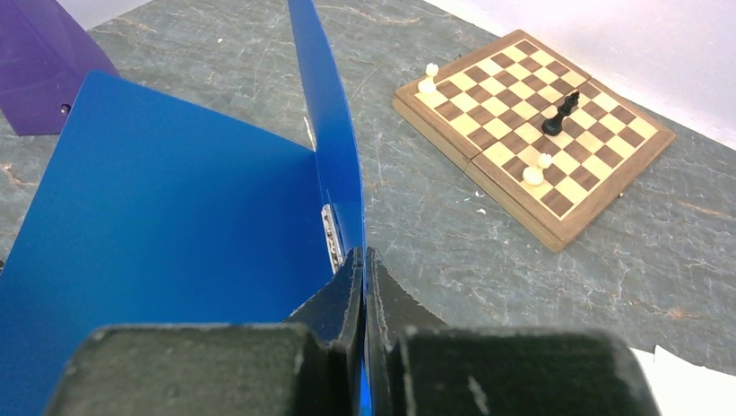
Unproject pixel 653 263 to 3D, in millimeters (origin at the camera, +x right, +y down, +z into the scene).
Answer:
(332, 64, 446)

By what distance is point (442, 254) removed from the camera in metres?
0.42

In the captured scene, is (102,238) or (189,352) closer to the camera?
(189,352)

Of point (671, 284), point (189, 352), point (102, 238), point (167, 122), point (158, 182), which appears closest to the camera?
point (189, 352)

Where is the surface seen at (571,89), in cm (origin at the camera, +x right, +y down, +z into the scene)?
(29.8, -17.4, 56.6)

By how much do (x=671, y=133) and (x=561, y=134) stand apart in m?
0.17

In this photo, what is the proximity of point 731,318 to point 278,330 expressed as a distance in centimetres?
56.7

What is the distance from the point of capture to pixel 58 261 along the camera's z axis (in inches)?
9.63

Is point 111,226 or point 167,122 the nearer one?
point 111,226

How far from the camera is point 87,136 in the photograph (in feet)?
0.99

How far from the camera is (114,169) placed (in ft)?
0.99

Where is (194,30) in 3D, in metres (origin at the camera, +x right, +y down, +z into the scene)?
(-0.261, -0.267, 0.582)

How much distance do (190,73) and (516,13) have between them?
524 mm

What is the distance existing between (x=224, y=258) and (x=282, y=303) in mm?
61

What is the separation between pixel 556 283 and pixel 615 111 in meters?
0.30

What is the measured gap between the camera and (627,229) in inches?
18.45

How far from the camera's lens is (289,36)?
59.8 centimetres

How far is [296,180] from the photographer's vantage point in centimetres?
42.2

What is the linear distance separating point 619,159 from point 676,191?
9.7cm

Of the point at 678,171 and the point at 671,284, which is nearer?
the point at 671,284

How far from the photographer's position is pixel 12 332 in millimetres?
213

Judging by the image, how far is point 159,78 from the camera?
1.703 ft

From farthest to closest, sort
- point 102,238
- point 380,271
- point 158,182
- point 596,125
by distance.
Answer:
point 596,125 → point 158,182 → point 102,238 → point 380,271
